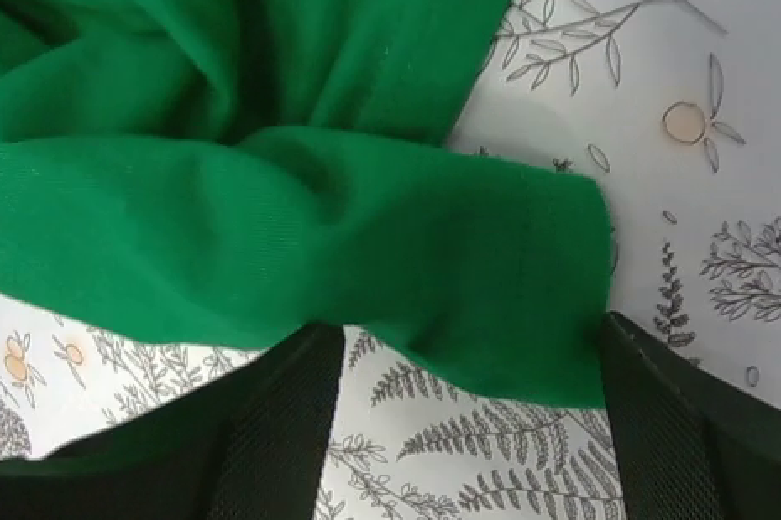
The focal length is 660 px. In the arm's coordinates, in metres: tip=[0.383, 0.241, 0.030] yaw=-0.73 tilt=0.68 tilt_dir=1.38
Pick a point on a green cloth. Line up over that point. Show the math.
Green cloth: at (212, 39)
Spot straight below the gripper: (469, 325)
Error right in the image ≈ -0.055 m
Error up in the image ≈ 0.062 m
Image right, in the arm's axes = (cos(yaw), sin(yaw)) = (cos(-0.73), sin(-0.73)) = (0.745, -0.667)
Image up, in the arm's axes = (-sin(yaw), cos(yaw)) = (0.667, 0.745)
Move = error right × image right + error up × image up = -0.055 × (0.745, -0.667) + 0.062 × (0.667, 0.745) = (0.000, 0.083) m
Goal = tip + move = (0.383, 0.241) + (0.000, 0.083) = (0.383, 0.324) m
Length of the move = √(0.000² + 0.083²) = 0.083 m
Lined up before the move (within 0.02 m)? 0.083 ≥ 0.02, so no
